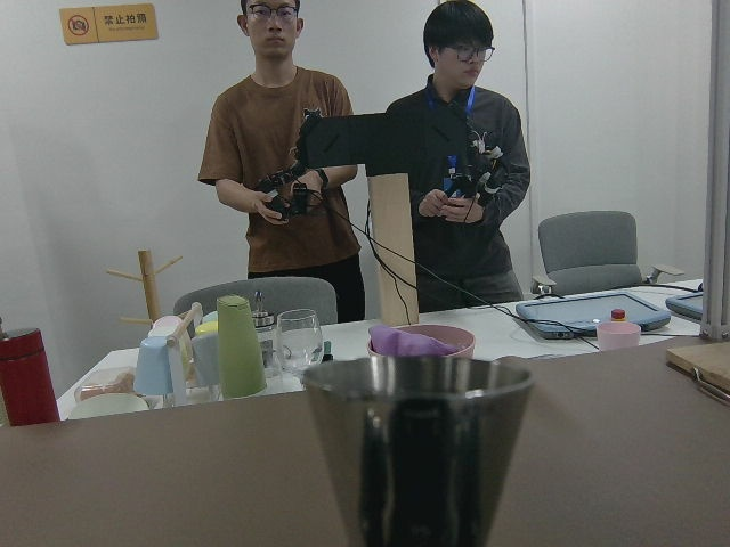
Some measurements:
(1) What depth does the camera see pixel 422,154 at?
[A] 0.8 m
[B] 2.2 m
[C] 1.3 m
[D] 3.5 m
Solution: C
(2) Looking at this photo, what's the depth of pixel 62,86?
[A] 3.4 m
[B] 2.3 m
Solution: B
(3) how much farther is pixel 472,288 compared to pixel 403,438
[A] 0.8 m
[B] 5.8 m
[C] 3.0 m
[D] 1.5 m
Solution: D
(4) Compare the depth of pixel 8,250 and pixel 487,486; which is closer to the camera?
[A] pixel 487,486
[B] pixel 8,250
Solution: A
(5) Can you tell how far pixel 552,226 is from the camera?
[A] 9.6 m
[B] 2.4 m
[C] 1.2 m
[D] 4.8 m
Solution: B
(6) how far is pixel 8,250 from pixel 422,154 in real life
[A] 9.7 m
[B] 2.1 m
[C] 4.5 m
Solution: B
